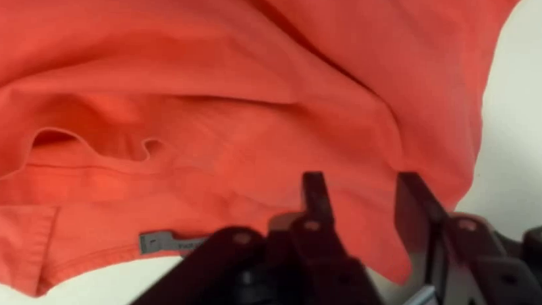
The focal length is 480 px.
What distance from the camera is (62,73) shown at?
22.4cm

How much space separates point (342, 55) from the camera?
245mm

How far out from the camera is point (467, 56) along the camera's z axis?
262mm

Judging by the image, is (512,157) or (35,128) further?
(512,157)

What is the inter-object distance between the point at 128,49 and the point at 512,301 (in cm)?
19.3

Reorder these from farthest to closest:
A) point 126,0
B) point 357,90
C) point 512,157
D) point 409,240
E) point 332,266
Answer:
1. point 512,157
2. point 357,90
3. point 126,0
4. point 409,240
5. point 332,266

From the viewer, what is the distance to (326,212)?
137mm

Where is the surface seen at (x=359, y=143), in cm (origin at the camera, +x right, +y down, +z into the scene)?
(4.8, -0.5, 26.6)

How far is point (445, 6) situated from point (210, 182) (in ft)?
0.516

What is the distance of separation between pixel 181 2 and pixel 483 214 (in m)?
0.243

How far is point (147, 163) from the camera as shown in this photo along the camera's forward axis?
25.5 cm

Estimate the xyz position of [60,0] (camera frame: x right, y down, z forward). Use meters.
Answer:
(-0.093, -0.067, 0.213)

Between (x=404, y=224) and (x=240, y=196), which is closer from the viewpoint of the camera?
(x=404, y=224)

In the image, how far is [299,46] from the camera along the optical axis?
0.241 m

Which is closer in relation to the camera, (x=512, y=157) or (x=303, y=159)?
(x=303, y=159)

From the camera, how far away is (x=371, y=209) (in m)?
0.285

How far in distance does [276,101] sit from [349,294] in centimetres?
16.0

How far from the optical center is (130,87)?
0.753 feet

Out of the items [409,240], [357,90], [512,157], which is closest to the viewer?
[409,240]

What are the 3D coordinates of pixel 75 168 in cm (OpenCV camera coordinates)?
(-10.5, 0.9, 26.0)

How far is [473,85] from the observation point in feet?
0.897

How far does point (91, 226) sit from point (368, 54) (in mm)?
182

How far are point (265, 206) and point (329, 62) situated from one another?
3.54 inches
